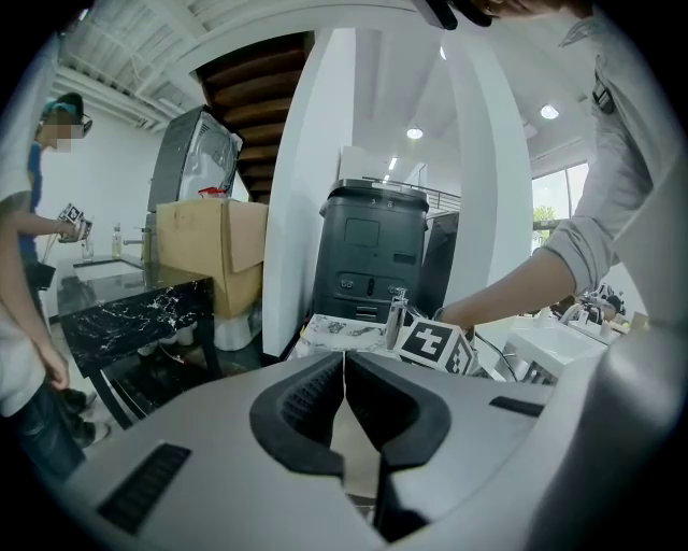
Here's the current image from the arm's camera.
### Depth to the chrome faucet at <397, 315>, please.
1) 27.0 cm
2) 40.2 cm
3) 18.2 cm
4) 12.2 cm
2

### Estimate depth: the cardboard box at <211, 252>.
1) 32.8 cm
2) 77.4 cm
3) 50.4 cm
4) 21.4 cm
3

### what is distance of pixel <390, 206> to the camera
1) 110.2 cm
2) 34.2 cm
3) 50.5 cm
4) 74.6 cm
4

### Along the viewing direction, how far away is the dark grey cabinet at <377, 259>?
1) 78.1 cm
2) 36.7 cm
1

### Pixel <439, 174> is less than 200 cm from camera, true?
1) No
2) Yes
1

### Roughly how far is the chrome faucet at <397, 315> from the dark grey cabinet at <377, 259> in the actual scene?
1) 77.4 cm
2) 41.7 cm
2

